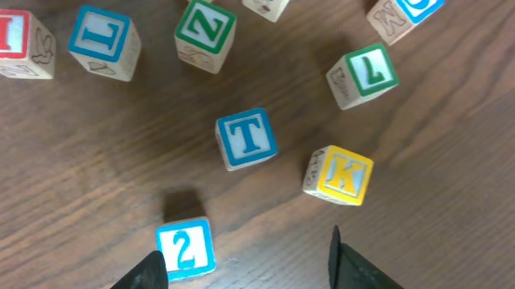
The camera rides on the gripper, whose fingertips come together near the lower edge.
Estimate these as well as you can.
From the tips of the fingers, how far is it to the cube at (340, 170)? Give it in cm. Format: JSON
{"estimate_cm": 11.0}
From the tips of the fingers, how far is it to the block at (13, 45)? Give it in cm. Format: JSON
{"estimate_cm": 18.2}
